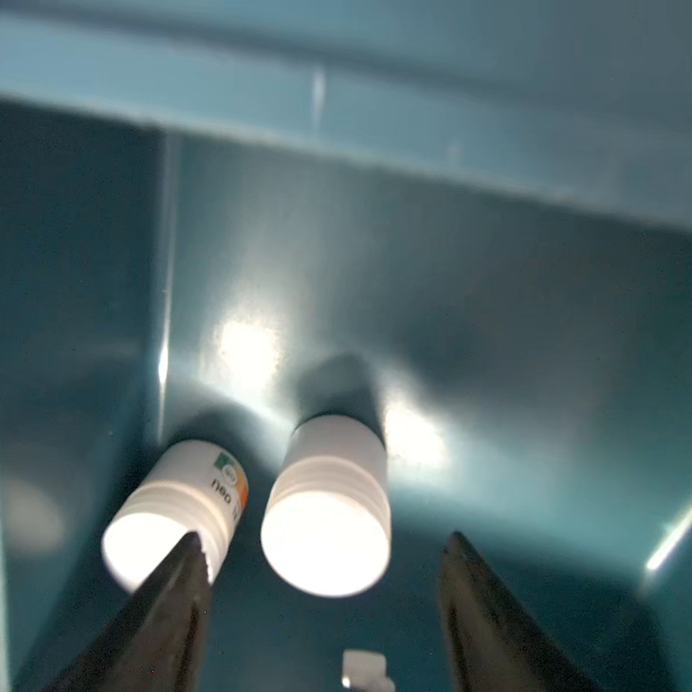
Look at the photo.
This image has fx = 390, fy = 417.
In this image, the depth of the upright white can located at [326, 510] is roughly 10.2 cm.
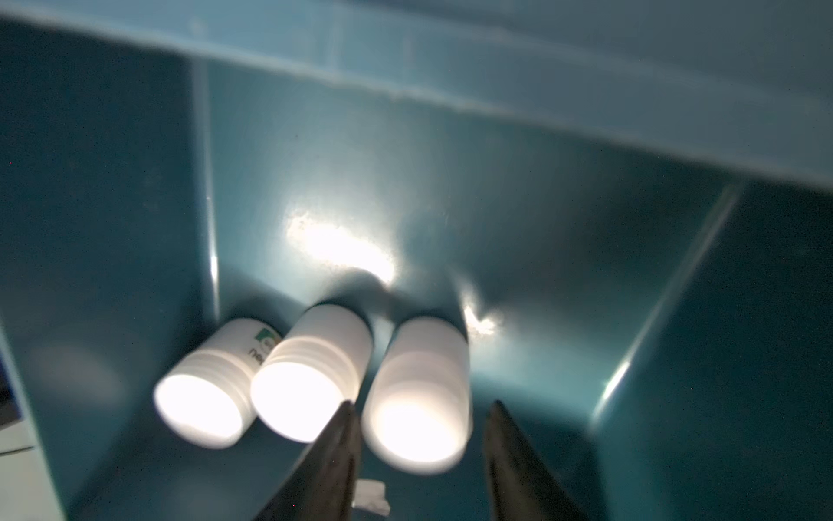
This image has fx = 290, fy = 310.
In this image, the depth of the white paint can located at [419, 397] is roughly 9.2 cm.
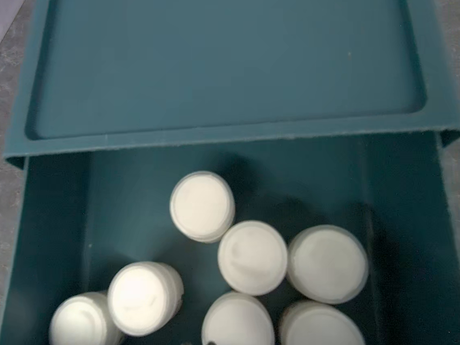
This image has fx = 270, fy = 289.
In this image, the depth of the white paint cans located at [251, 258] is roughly 12.9 cm.
